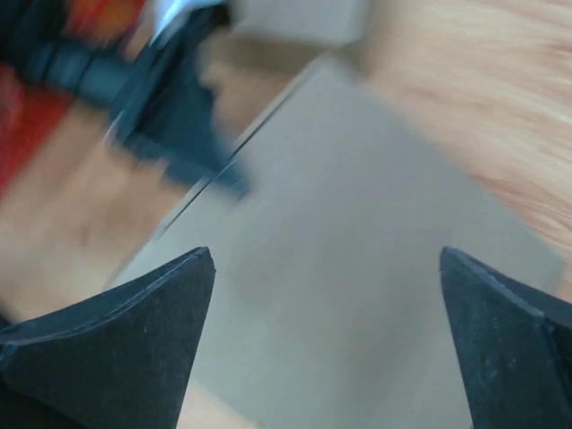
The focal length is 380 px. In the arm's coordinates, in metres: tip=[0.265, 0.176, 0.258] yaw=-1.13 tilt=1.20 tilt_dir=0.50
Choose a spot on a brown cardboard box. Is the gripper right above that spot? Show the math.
Brown cardboard box: pixel (283, 31)
Spot straight below the gripper: (365, 305)
Gap right in the image ≈ -0.072 m
Gap up in the image ≈ 0.284 m
Image right, in the arm's axes = (cos(yaw), sin(yaw)) = (cos(-1.13), sin(-1.13)) = (0.427, -0.904)
Image up, in the arm's axes = (-sin(yaw), cos(yaw)) = (0.904, 0.427)
Move = gap right × image right + gap up × image up = -0.072 × (0.427, -0.904) + 0.284 × (0.904, 0.427) = (0.226, 0.186) m
New position = tip + move = (0.265, 0.176) + (0.226, 0.186) = (0.491, 0.362) m
Distance to move = √(0.226² + 0.186²) = 0.293 m
Lined up (within 0.02 m)? 0.293 ≥ 0.02, so no
